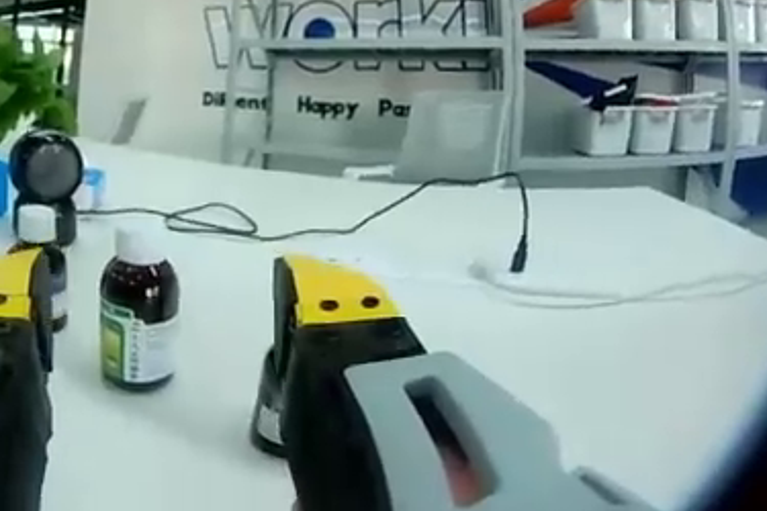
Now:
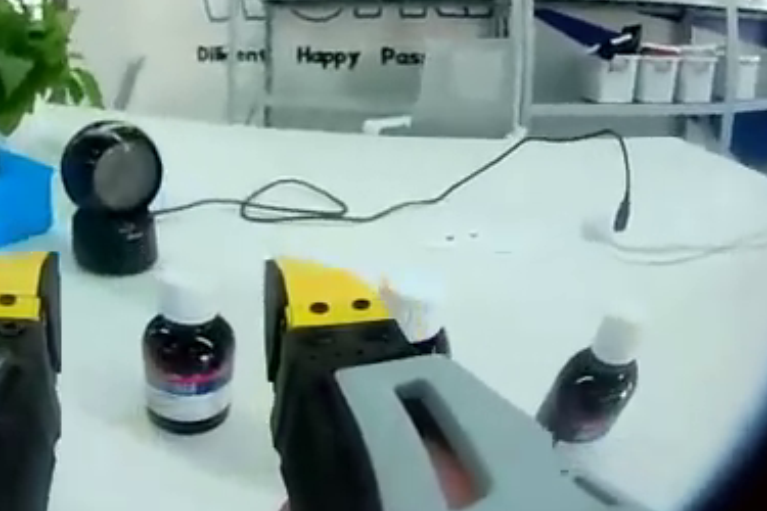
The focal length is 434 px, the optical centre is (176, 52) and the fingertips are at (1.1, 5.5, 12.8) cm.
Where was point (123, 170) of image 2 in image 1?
[52, 167]
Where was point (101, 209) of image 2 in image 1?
[33, 196]
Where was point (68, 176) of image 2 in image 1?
[12, 168]
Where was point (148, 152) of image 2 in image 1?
[73, 155]
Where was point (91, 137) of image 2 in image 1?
[31, 138]
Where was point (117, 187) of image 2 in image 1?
[46, 179]
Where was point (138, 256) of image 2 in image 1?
[57, 235]
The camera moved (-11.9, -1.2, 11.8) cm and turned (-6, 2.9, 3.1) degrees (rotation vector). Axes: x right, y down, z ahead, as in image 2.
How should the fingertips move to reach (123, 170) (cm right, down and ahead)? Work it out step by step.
In image 1: (52, 167)
Lens distortion: too large to triangulate
Depth ≈ 36.9 cm
Right of the camera ≈ -4.6 cm
Down from the camera ≈ 10.4 cm
Offset = (right, down, depth) - fingertips = (-4.6, 10.4, 36.9) - (1.1, 5.5, 12.8) = (-5.7, 4.9, 24.1) cm
Is that point where the fingertips would close? no
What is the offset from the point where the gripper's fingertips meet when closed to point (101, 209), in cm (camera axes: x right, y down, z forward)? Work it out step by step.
In image 1: (33, 196)
Lens distortion: too large to triangulate
Depth ≈ 36.0 cm
Right of the camera ≈ -6.6 cm
Down from the camera ≈ 13.8 cm
Offset = (right, down, depth) - fingertips = (-6.6, 13.8, 36.0) - (1.1, 5.5, 12.8) = (-7.7, 8.3, 23.2) cm
Is that point where the fingertips would close? no
